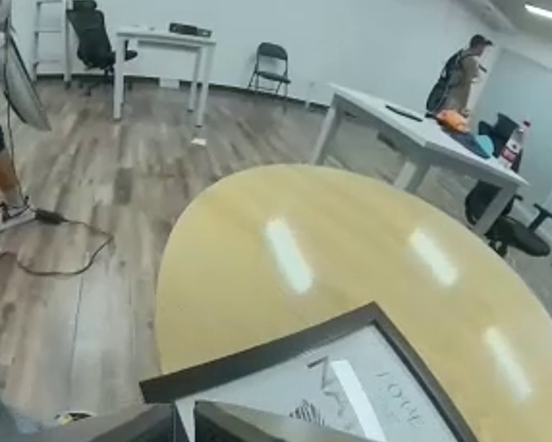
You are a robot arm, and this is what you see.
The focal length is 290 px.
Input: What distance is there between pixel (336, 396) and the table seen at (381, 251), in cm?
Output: 22.0
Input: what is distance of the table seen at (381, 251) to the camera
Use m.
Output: 0.361
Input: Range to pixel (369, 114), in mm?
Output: 1109
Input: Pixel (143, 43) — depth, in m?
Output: 2.006
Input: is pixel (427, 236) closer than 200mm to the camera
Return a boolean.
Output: False
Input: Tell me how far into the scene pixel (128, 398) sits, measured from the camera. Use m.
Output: 0.674
